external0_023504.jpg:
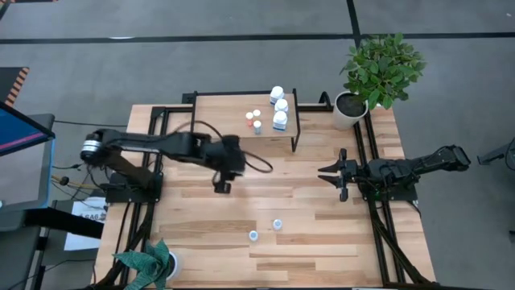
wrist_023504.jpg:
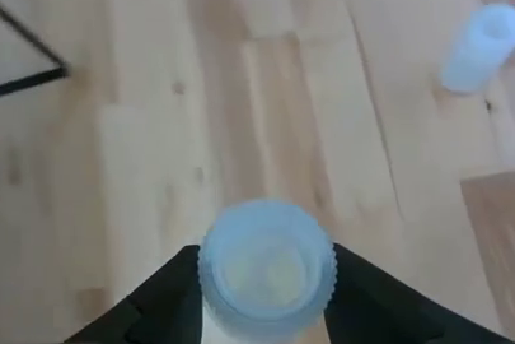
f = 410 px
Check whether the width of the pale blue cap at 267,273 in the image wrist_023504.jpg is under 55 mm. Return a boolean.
true
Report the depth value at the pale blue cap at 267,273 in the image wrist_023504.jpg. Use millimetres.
86
